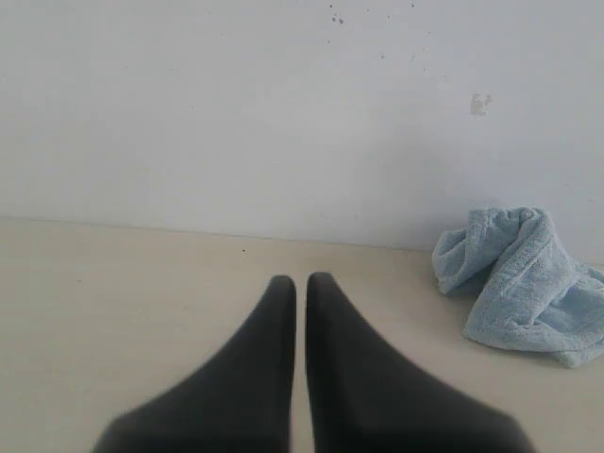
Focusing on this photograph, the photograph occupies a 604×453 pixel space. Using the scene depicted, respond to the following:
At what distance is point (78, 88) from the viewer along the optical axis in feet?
2.015

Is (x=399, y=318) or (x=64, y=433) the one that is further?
(x=399, y=318)

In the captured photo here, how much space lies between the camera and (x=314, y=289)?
0.349ft

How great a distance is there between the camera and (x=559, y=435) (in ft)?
1.287

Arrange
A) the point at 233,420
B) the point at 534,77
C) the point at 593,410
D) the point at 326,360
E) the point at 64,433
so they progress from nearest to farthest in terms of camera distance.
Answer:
the point at 233,420, the point at 326,360, the point at 64,433, the point at 593,410, the point at 534,77

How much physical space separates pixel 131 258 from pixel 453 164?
46.3cm

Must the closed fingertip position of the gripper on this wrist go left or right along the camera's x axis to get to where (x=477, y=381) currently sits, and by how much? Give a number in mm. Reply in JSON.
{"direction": "right", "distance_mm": 167}

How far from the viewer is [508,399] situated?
0.426 m

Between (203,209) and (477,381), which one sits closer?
(477,381)

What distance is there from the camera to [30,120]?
2.061ft

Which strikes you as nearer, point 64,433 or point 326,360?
point 326,360

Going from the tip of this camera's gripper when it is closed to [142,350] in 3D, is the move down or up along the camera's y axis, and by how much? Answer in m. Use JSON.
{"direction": "down", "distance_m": 0.106}

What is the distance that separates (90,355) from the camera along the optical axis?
0.433 meters

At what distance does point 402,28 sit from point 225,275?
38.9cm

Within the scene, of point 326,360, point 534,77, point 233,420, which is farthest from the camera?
point 534,77

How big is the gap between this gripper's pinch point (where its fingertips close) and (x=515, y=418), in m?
0.373

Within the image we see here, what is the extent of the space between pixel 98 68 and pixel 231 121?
0.180 metres

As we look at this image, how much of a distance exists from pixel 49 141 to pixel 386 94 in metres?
0.463

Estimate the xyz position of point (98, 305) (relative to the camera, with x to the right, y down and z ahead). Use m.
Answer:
(-0.218, 0.108, 0.506)

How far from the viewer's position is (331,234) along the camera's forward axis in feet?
2.323

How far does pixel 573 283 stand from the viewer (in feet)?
1.674

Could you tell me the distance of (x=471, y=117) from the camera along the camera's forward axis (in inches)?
25.46

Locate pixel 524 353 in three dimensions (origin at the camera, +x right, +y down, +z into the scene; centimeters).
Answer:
(23.7, 15.6, 49.6)

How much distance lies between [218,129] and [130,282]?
9.13 inches

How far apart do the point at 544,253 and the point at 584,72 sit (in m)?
0.306

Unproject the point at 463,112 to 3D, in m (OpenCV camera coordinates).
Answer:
(0.226, -0.128, 0.644)

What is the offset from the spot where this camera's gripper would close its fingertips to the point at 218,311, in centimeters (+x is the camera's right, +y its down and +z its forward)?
(-9.2, 8.5, 39.3)
